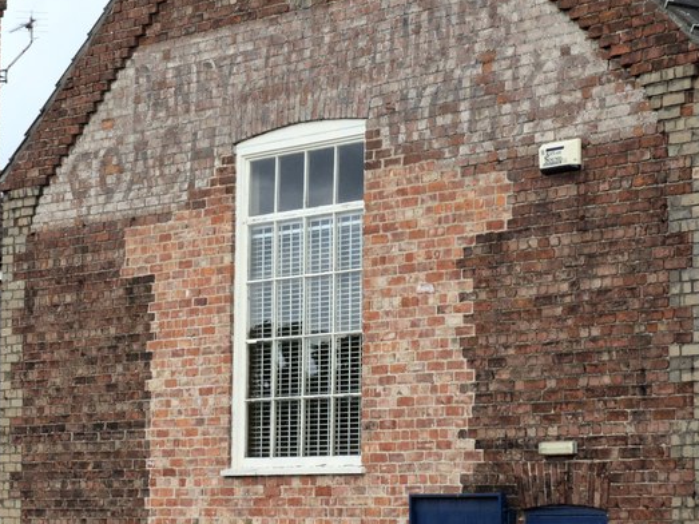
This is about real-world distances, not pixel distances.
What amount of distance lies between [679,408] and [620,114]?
2.24 meters

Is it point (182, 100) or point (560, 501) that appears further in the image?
point (182, 100)

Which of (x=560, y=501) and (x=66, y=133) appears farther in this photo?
(x=66, y=133)

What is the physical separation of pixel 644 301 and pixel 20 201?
795cm

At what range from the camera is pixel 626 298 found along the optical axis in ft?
48.4

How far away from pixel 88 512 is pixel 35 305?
86.4 inches

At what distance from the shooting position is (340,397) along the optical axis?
56.2 feet

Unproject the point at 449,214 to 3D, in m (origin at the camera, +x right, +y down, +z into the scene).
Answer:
(0.80, -0.38, 16.22)

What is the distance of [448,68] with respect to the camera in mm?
16412

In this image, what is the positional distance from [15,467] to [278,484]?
3713 millimetres

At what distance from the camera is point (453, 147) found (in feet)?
53.3

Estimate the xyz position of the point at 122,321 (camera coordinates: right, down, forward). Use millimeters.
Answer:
(-2114, 553, 19018)

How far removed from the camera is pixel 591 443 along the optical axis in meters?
14.9

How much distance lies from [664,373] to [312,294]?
158 inches

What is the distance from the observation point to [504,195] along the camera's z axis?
51.7 feet

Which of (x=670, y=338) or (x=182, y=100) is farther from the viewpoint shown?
(x=182, y=100)

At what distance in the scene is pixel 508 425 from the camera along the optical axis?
1552 cm

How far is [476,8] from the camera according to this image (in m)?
16.3

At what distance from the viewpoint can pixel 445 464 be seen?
15997 millimetres

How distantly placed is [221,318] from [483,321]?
10.2 feet

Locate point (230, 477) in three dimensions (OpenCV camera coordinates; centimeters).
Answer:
(-103, 187, 1776)
